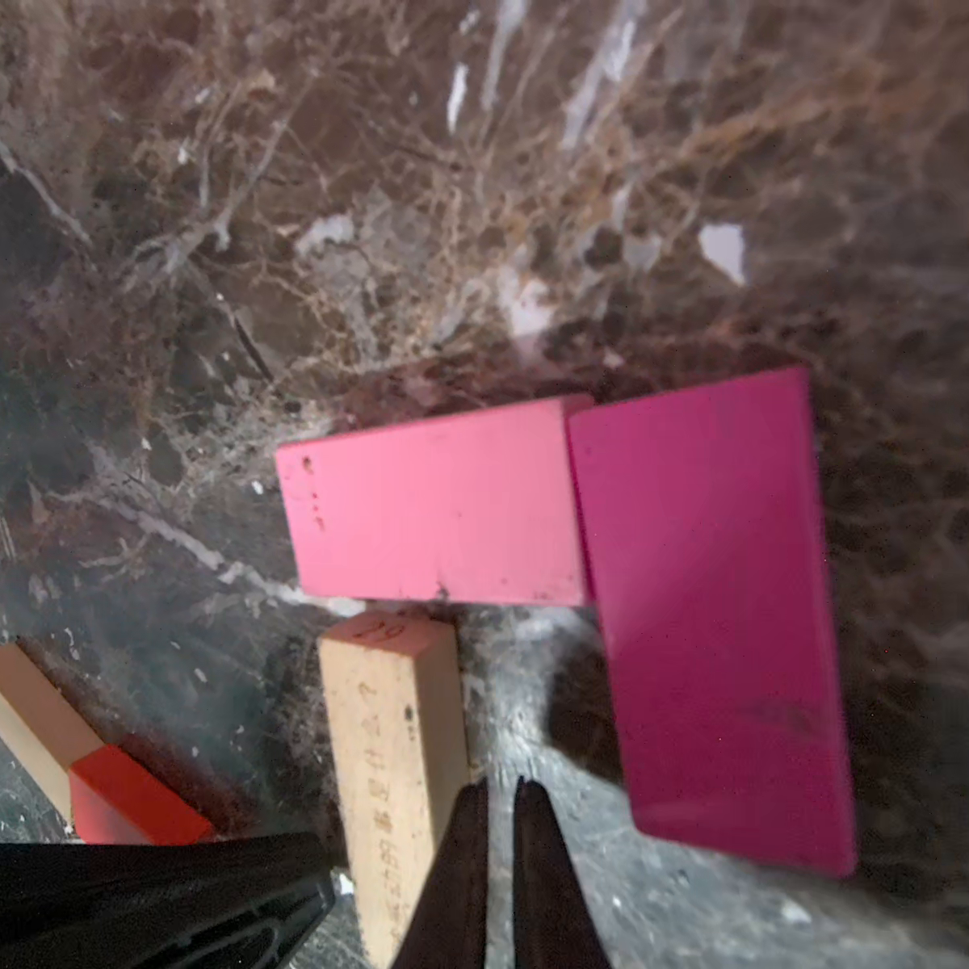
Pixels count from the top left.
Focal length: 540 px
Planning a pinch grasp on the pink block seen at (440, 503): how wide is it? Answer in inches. 1.1 inches
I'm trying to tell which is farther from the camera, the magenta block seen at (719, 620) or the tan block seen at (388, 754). the tan block
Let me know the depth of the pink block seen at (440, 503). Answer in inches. 3.4 inches
